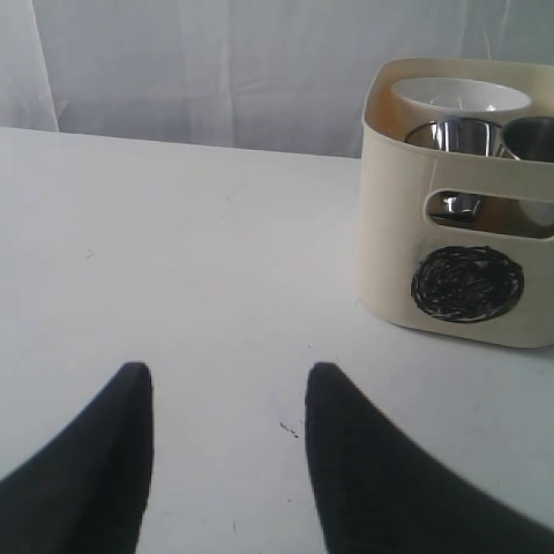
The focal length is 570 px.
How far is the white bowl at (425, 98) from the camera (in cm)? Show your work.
Actual size ≈ 13.3 cm
Edges: (398, 107), (525, 94)
Size in pixels = √((525 − 398)² + (107 − 94)²) = 128 px
Distance = focal length × actual size / size in pixels = 570 × 13.3 / 128 = 59.2 cm
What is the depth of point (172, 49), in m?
0.81
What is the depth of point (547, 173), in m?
0.37
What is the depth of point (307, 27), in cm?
76.4
